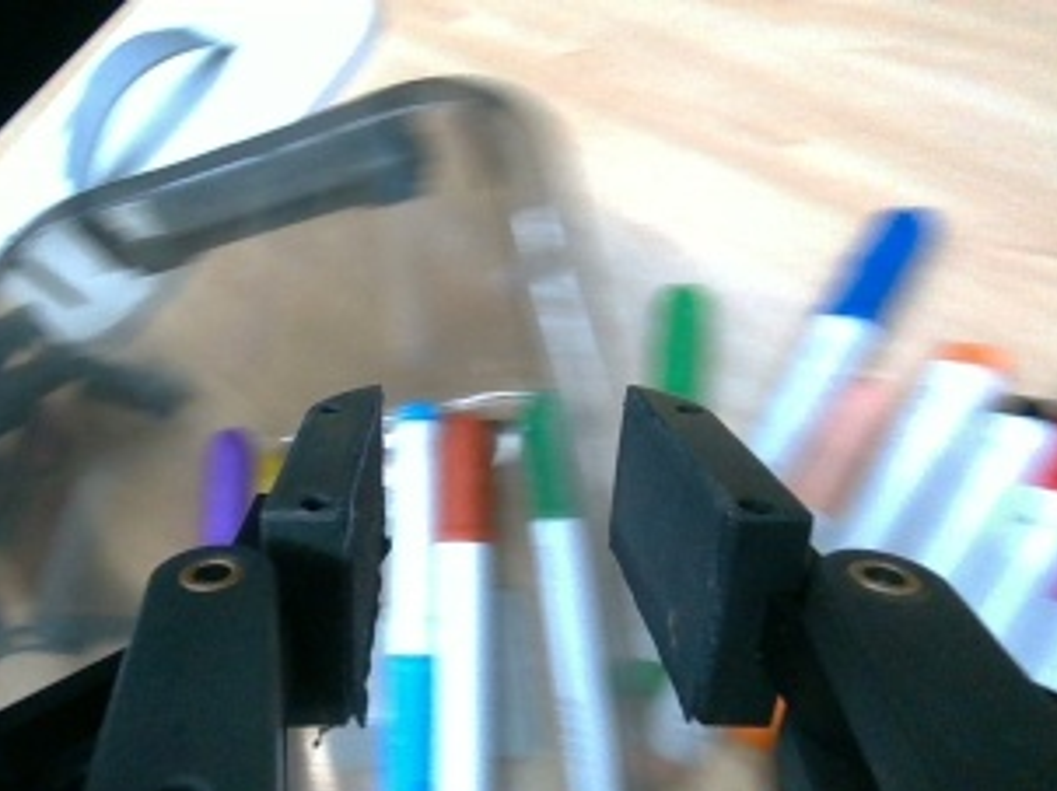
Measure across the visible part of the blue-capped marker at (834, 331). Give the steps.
Actual size ≈ 2.1 cm
Endpoints: (812, 317), (871, 355)
Apparent size = sqrt((871 - 812)^2 + (355 - 317)^2) = 70 px
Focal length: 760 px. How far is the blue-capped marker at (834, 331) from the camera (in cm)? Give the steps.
Depth = focal length * actual size / apparent size = 760 * 2.1 / 70 = 22.8 cm
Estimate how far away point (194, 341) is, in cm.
34.8
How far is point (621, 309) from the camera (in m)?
0.280
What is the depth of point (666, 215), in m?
0.289
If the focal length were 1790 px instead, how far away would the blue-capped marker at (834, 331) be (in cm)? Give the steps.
Depth = focal length * actual size / apparent size = 1790 * 2.1 / 70 = 53.7 cm
